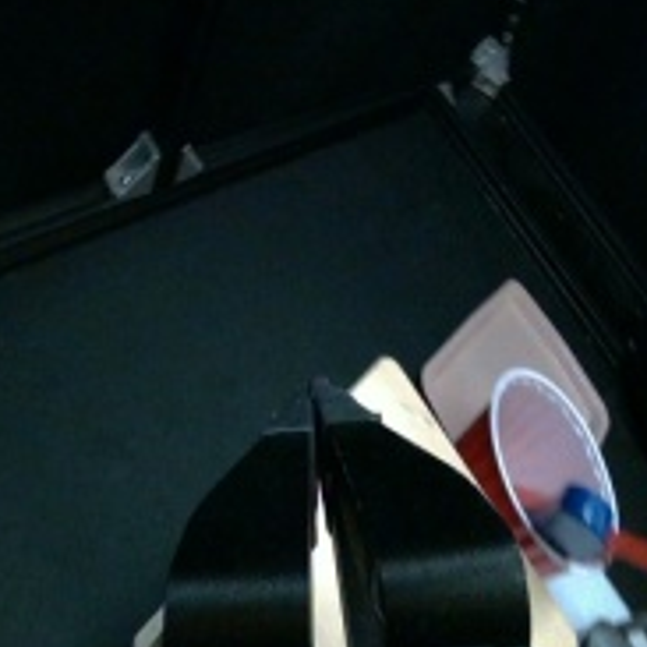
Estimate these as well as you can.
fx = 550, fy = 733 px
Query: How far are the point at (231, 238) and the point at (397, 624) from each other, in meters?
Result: about 0.370 meters
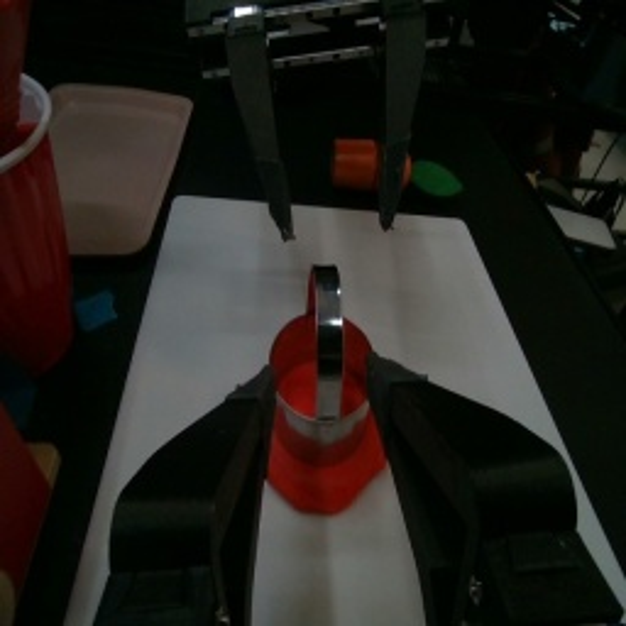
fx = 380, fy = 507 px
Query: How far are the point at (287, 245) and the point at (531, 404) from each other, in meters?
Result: about 0.196 meters
